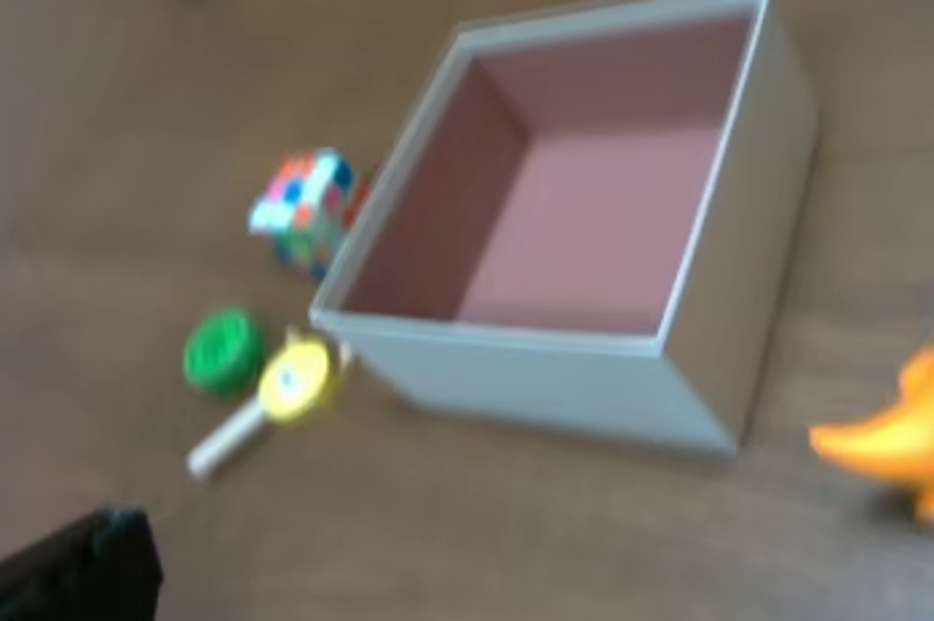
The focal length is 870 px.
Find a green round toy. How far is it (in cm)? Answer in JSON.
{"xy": [228, 349], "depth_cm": 55.5}
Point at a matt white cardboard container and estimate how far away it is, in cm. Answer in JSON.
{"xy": [549, 287], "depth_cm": 48.0}
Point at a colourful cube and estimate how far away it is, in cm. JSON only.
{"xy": [306, 207], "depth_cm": 54.3}
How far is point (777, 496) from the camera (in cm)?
35.3
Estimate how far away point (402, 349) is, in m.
0.410
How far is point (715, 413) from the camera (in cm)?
35.5
